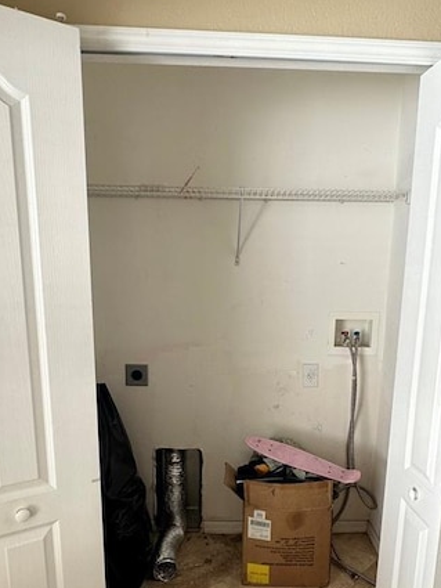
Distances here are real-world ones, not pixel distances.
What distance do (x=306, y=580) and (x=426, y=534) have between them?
1.01 meters

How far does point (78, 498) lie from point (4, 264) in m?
0.72

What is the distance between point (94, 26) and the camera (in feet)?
4.98

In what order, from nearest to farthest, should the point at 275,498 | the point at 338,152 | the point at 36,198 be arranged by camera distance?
the point at 36,198
the point at 275,498
the point at 338,152

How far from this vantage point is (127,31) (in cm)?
151

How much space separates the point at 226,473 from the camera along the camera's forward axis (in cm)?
234

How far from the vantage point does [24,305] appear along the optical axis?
1305 mm

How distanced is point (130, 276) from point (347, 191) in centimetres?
118

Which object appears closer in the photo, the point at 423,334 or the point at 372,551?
the point at 423,334

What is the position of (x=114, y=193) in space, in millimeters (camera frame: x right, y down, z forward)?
(-508, -460, 2414)

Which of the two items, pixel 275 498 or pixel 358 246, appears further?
pixel 358 246

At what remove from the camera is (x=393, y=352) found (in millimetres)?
2252

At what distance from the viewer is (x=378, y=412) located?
7.95 ft

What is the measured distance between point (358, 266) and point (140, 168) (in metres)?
1.21

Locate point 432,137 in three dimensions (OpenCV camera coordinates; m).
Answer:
(0.65, -0.46, 1.46)

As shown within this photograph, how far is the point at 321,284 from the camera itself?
2431 mm

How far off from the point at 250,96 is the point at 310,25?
0.93m

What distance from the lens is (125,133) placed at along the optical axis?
8.04ft

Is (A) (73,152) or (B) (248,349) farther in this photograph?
(B) (248,349)

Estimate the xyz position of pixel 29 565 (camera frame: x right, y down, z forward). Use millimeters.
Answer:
(-577, 833, 1322)

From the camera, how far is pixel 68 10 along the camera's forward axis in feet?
5.02

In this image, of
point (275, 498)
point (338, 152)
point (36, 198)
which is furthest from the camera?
point (338, 152)

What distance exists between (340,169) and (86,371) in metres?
1.67
